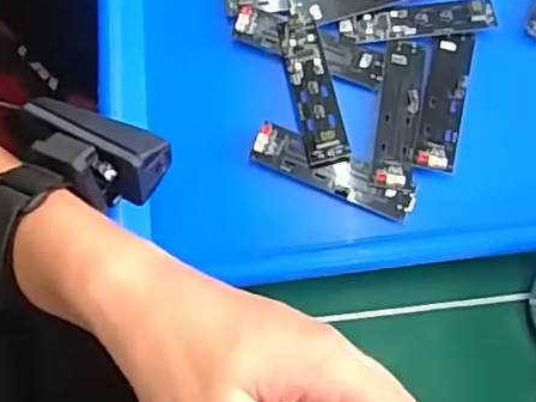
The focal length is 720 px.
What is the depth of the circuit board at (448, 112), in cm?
40.8
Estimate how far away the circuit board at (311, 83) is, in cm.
40.5
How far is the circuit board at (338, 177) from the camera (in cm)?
39.2
